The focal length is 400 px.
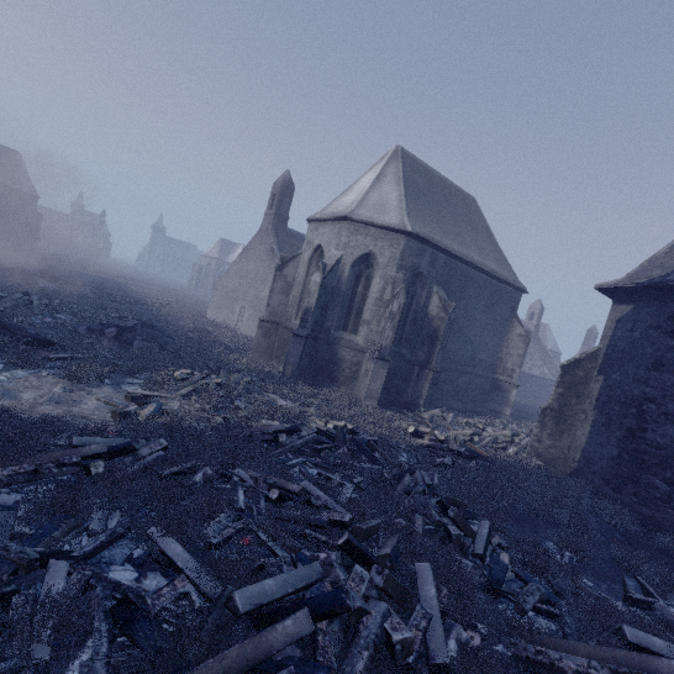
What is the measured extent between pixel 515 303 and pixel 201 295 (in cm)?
5903

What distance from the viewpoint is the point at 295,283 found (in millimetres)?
18942

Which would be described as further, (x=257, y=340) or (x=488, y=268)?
(x=488, y=268)

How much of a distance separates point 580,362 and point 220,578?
15.2 meters

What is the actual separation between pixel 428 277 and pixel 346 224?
451 centimetres

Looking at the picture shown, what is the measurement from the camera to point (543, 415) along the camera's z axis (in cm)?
1580

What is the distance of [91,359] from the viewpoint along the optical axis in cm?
1135

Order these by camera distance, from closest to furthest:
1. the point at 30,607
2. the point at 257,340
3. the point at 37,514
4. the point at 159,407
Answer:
the point at 30,607
the point at 37,514
the point at 159,407
the point at 257,340

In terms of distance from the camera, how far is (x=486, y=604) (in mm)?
5350

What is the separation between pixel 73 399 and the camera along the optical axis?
8925mm

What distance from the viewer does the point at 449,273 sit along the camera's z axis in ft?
62.2

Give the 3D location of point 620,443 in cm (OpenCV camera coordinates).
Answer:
(885, 334, 1262)

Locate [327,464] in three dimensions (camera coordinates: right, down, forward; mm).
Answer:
(-225, 2993, 9246)

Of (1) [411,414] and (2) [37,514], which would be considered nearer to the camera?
(2) [37,514]

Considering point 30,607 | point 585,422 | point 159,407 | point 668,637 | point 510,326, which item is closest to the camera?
point 30,607

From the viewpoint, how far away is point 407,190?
18.4 meters

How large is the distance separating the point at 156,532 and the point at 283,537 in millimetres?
1756

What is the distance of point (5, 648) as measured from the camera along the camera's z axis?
3204mm

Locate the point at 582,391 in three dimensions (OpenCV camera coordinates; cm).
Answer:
(923, 207, 1517)

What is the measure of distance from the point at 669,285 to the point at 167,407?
49.7ft

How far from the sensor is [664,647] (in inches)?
213

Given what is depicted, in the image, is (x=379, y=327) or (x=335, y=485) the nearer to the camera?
(x=335, y=485)

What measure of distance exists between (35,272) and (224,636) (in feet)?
102
